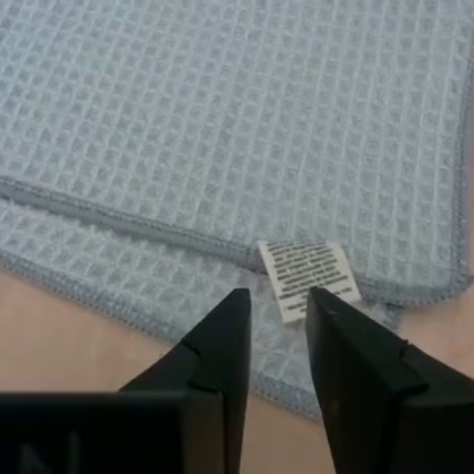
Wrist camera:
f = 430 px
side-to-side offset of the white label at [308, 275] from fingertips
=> Right 0.6 in.
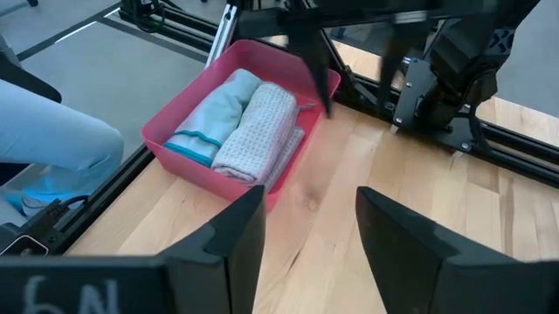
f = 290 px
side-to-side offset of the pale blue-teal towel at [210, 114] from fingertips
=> Left 4.2 in.
